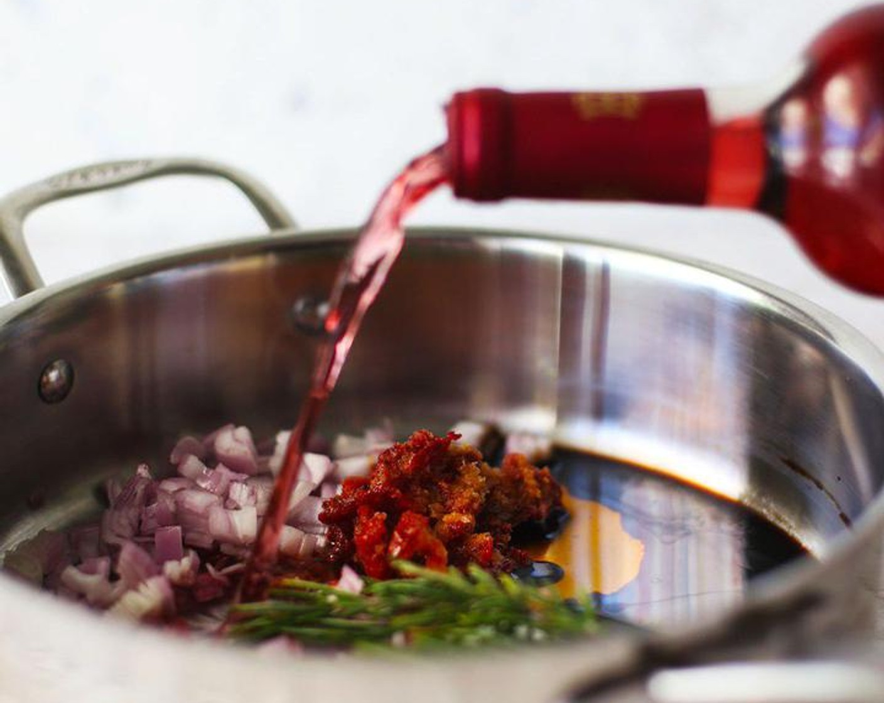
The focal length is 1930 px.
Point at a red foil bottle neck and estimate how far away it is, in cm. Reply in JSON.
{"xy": [578, 144], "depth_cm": 49.5}
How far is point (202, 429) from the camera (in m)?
0.677
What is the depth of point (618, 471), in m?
0.658
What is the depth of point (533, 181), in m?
0.500
